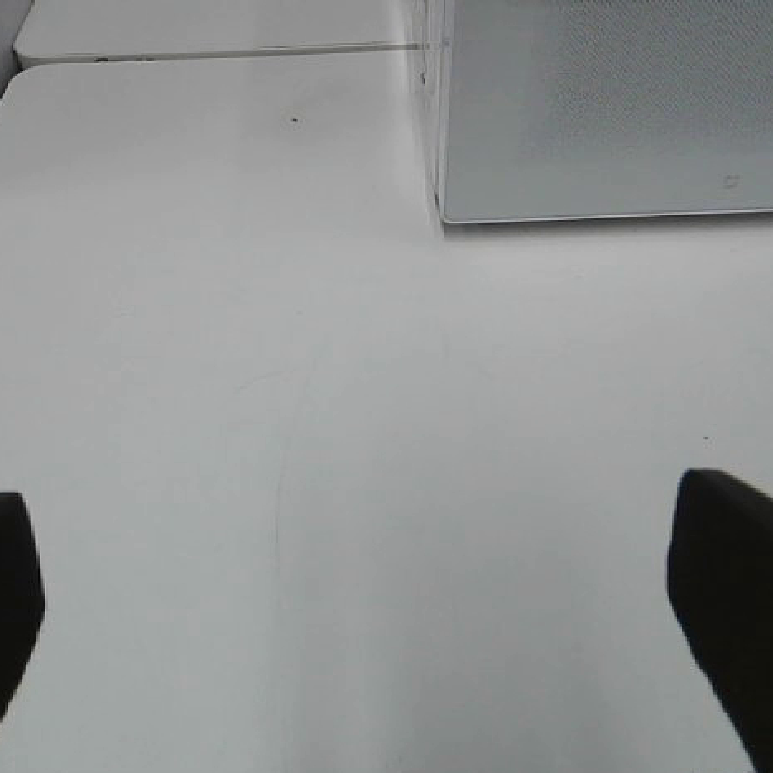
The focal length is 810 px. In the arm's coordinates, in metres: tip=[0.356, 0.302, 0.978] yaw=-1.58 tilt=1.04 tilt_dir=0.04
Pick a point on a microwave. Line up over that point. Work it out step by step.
Microwave: pixel (570, 108)
Where the gripper would land: below the picture
Offset right in the picture ≈ 0.113 m
Offset up in the picture ≈ 0.355 m
Picture right, in the arm's axes = (cos(yaw), sin(yaw)) = (cos(-1.58), sin(-1.58)) = (-0.009, -1.000)
Picture up, in the arm's axes = (-sin(yaw), cos(yaw)) = (1.000, -0.009)
Move = offset right × picture right + offset up × picture up = 0.113 × (-0.009, -1.000) + 0.355 × (1.000, -0.009) = (0.354, -0.116) m
New position = tip + move = (0.356, 0.302) + (0.354, -0.116) = (0.710, 0.186) m
Length of the move = √(0.354² + (-0.116)²) = 0.373 m
Lined up before the move (within 0.02 m)? 0.373 ≥ 0.02, so no
